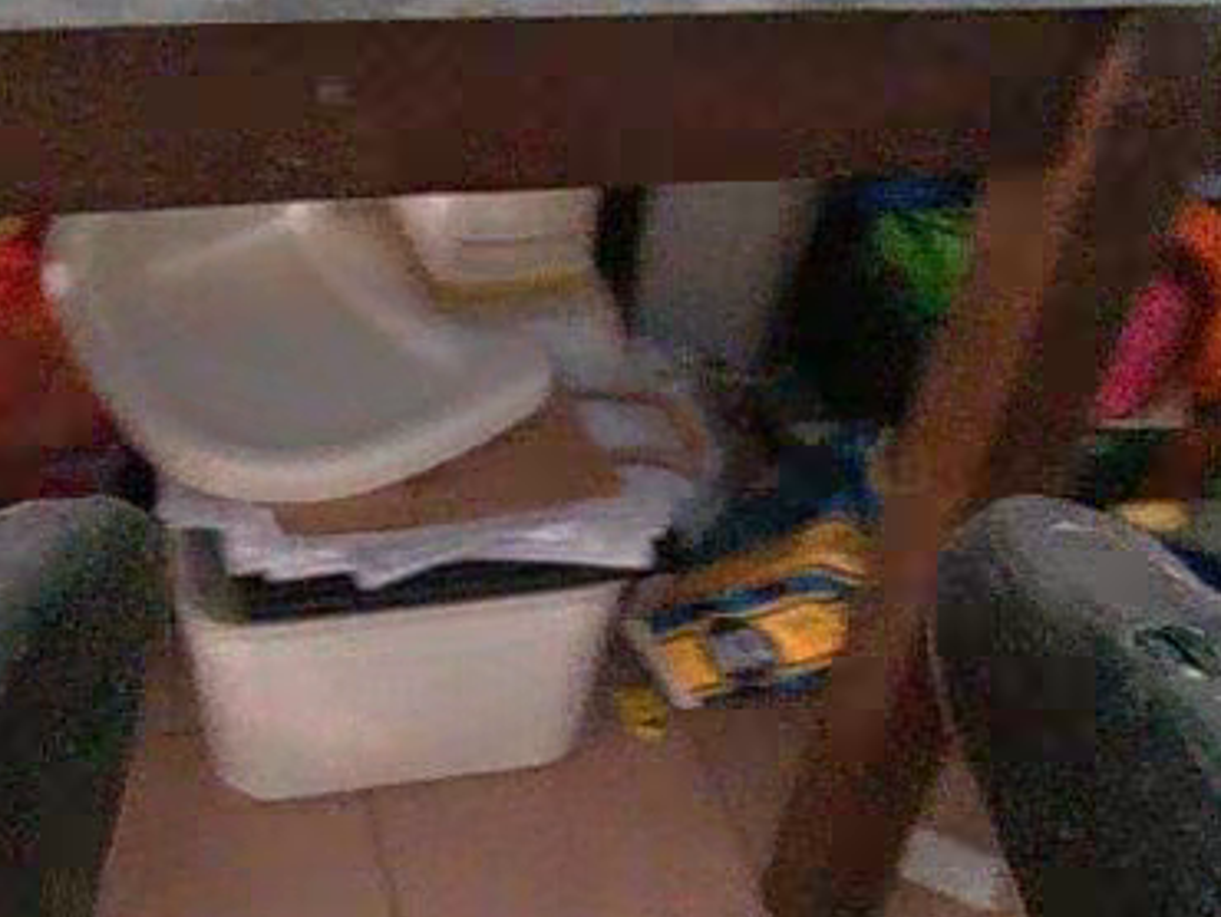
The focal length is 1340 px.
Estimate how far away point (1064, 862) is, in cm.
8.2
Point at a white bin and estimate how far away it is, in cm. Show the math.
Pixel: (397, 664)
Opposite edges: (189, 662), (586, 707)
Size in pixels = √((586 - 189)² + (707 - 662)²) = 400 px
Real size ≈ 32.0 cm
Distance = focal length × real size / size in pixels = 1340 × 32.0 / 400 = 107.2 cm
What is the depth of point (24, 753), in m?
0.073
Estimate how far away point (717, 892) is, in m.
1.030
